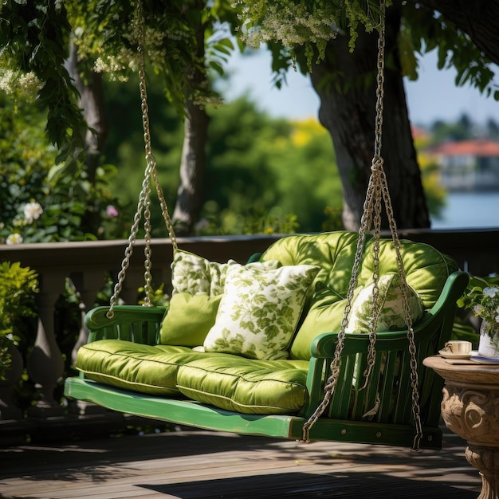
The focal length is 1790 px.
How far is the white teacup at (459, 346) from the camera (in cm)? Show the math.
Edges: (444, 347), (471, 349)
Actual size ≈ 8.7 cm
Size in pixels = √((471 - 444)² + (349 - 347)²) = 27 px
Depth = focal length × actual size / size in pixels = 1790 × 8.7 / 27 = 576.8 cm
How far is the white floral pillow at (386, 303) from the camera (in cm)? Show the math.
Edges: (350, 308), (423, 308)
Actual size ≈ 24.3 cm
Size in pixels = 423 - 350 = 73 px
Depth = focal length × actual size / size in pixels = 1790 × 24.3 / 73 = 595.8 cm
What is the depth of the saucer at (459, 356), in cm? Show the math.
Edges: (438, 353), (471, 356)
Actual size ≈ 10.4 cm
Size in pixels = √((471 - 438)² + (356 - 353)²) = 33 px
Depth = focal length × actual size / size in pixels = 1790 × 10.4 / 33 = 564.1 cm
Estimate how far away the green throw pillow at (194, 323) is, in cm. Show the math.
Edges: (159, 342), (221, 295)
Actual size ≈ 32.0 cm
Size in pixels = √((221 - 159)² + (342 - 295)²) = 78 px
Depth = focal length × actual size / size in pixels = 1790 × 32.0 / 78 = 734.4 cm
